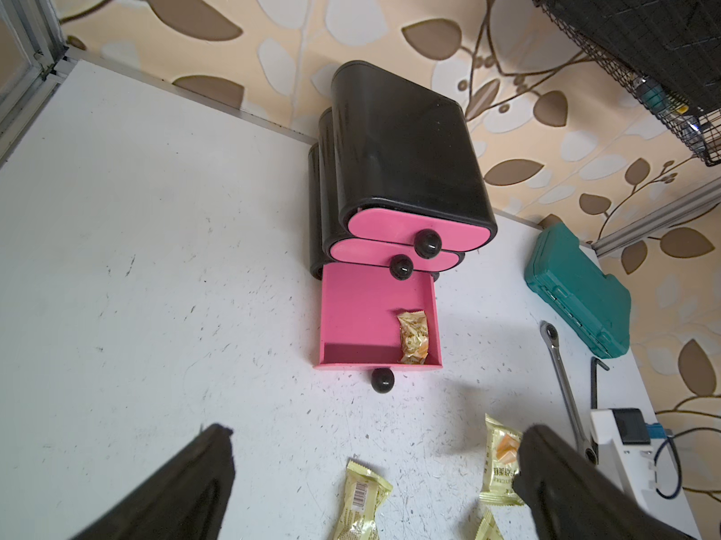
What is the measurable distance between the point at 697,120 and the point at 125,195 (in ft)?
2.190

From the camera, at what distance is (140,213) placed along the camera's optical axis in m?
0.376

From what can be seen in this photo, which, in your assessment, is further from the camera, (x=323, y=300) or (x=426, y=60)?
(x=426, y=60)

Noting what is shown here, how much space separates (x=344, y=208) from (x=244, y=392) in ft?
0.717

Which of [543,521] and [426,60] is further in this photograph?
[426,60]

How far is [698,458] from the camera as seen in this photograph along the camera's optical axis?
57.9cm

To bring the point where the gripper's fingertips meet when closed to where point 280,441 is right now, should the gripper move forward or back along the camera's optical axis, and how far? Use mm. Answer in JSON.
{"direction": "forward", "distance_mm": 239}

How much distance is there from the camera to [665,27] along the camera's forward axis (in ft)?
0.796

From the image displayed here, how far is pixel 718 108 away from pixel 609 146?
26.8cm

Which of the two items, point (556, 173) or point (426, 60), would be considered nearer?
point (426, 60)

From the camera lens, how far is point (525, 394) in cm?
48.9

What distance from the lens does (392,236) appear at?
33.5 cm

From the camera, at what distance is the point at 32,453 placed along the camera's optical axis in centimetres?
26.8

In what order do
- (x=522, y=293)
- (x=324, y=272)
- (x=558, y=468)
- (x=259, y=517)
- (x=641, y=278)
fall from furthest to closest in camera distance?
(x=641, y=278) → (x=522, y=293) → (x=324, y=272) → (x=259, y=517) → (x=558, y=468)

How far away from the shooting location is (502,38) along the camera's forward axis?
413mm

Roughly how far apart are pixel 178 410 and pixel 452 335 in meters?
0.370

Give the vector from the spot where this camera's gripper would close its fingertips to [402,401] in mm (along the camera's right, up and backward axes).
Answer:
(51, -116, -310)

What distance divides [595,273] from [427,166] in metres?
0.542

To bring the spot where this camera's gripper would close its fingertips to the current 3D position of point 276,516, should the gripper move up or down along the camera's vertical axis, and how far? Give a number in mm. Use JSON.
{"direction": "down", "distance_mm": 181}

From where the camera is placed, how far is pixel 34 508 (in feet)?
0.841

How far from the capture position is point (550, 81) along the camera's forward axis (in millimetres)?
456

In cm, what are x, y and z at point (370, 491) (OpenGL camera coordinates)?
(1.2, -22.5, -32.8)

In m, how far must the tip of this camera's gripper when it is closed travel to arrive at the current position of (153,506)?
0.058

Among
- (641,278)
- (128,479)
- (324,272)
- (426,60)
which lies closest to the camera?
(128,479)

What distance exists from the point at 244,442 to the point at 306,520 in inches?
3.88

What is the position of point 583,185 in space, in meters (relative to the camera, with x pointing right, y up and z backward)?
(0.491, 0.174, -0.628)

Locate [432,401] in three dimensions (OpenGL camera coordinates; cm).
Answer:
(10.4, -17.5, -42.2)
